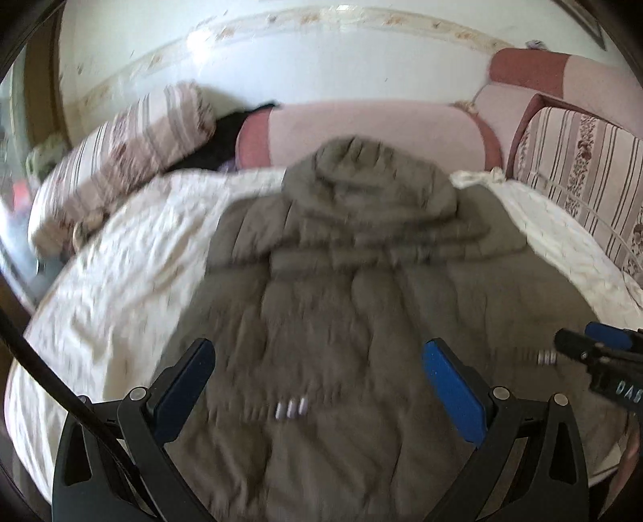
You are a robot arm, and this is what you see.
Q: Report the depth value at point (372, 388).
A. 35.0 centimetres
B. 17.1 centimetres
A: B
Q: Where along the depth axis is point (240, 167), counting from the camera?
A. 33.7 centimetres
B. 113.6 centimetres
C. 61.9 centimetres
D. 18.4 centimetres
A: C
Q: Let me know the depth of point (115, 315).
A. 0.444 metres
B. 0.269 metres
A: B
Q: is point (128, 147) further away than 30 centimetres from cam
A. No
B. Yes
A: B
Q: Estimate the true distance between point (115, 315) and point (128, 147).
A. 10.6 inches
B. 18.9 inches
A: B
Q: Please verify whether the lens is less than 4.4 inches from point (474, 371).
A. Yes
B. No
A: A
